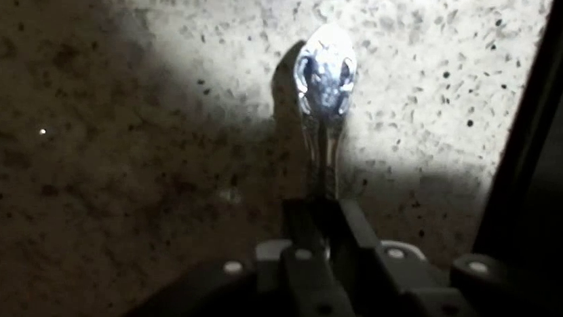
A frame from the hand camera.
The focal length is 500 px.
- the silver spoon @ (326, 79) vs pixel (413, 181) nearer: the silver spoon @ (326, 79)
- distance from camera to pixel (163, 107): 17.2 cm
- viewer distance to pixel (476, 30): 18.8 cm
